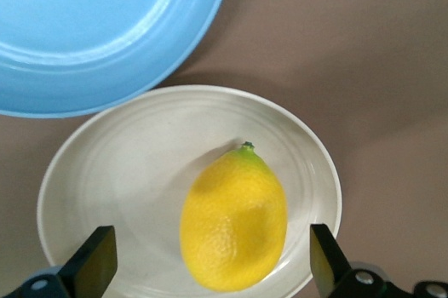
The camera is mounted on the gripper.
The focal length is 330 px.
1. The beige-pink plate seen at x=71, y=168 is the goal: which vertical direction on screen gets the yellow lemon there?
Up
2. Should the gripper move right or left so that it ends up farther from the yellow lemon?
Left
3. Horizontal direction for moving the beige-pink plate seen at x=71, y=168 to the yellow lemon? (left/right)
Right
